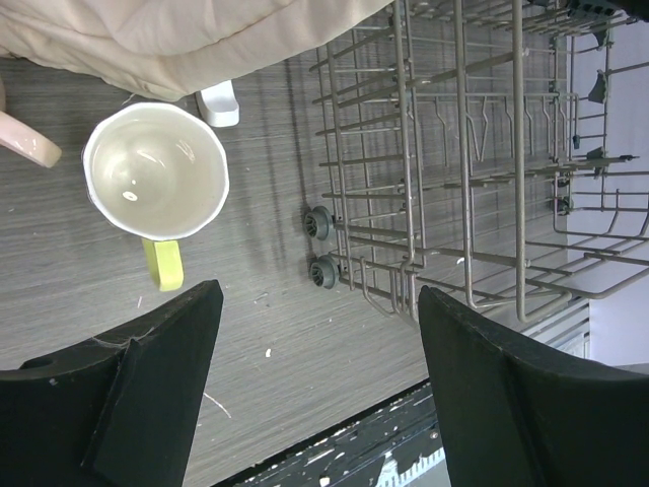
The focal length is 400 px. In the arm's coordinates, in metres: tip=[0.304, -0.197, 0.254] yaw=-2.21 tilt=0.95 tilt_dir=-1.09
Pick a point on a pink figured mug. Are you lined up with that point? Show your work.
Pink figured mug: pixel (18, 137)
Spot straight below the gripper: (179, 248)
Gap right in the image ≈ -0.106 m
Gap up in the image ≈ 0.072 m
Image right, in the arm's axes = (cos(yaw), sin(yaw)) = (cos(-2.21), sin(-2.21)) = (-0.597, -0.803)
Image up, in the arm's axes = (-sin(yaw), cos(yaw)) = (0.803, -0.597)
Move = gap right * image right + gap up * image up = -0.106 * (-0.597, -0.803) + 0.072 * (0.803, -0.597) = (0.121, 0.042) m
Target = tip + move = (0.304, -0.197) + (0.121, 0.042) = (0.425, -0.155) m
Distance to move = sqrt(0.121^2 + 0.042^2) = 0.128 m
Lined up (within 0.02 m)? 0.128 >= 0.02, so no
